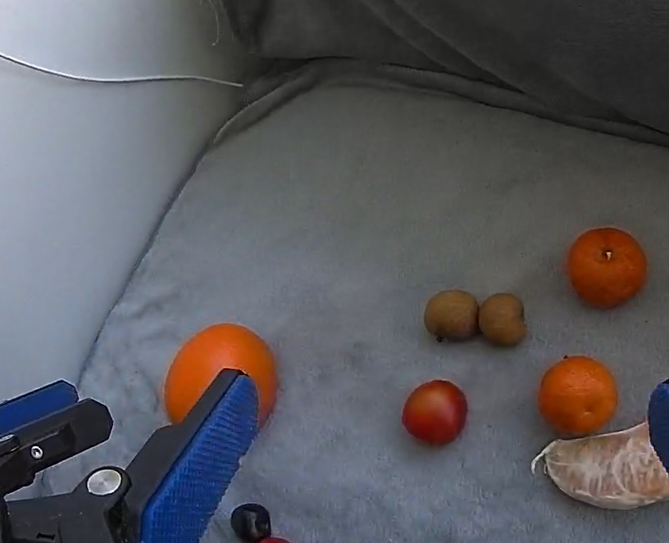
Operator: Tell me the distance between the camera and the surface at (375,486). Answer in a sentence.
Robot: The distance from the camera to the surface at (375,486) comes out to 10.4 inches.
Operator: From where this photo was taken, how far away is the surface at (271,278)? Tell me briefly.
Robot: The depth of the surface at (271,278) is 14.4 inches.
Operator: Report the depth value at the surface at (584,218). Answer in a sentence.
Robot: Looking through the camera, the surface at (584,218) is about 10.6 inches away.
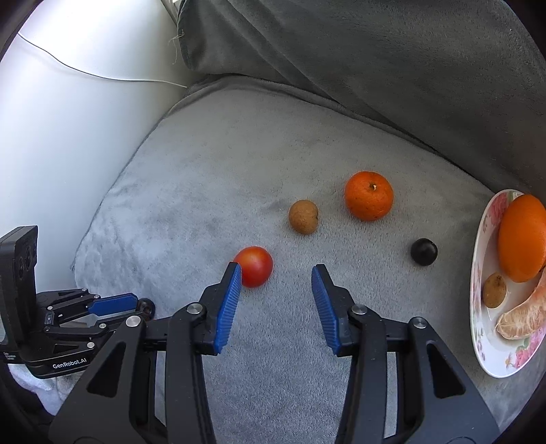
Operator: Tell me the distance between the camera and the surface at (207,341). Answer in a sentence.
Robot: The distance from the camera to the surface at (207,341) comes out to 2.5 inches.
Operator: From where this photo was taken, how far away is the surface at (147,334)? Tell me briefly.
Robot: The depth of the surface at (147,334) is 2.4 inches.
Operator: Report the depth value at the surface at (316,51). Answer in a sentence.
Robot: Looking through the camera, the surface at (316,51) is about 6.3 inches away.
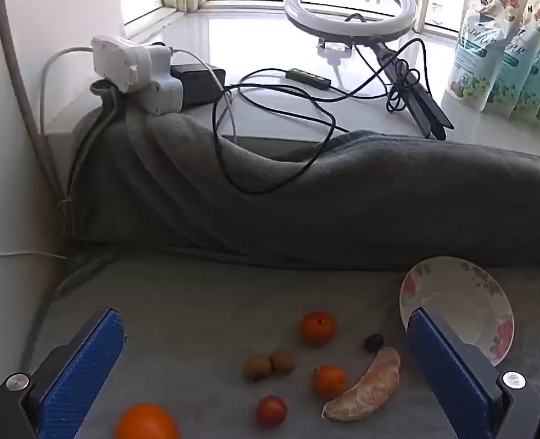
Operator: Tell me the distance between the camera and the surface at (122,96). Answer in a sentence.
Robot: The distance from the camera to the surface at (122,96) comes out to 13.6 inches.
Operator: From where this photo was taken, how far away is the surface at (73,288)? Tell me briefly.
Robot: The depth of the surface at (73,288) is 15.6 inches.
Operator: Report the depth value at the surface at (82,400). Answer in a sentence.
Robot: Looking through the camera, the surface at (82,400) is about 2.9 inches away.
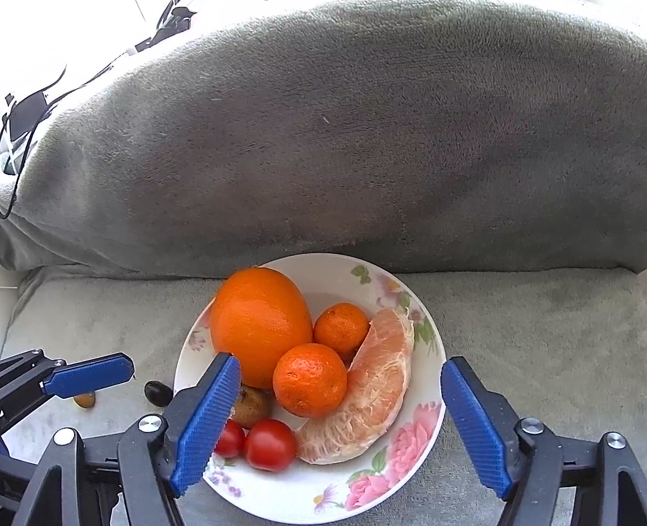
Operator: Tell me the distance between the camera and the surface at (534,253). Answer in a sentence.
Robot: The distance from the camera to the surface at (534,253) comes out to 7.8 inches.
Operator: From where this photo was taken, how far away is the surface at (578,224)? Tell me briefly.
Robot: The depth of the surface at (578,224) is 6.4 inches.
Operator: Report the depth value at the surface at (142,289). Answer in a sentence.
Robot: Looking through the camera, the surface at (142,289) is about 12.0 inches away.
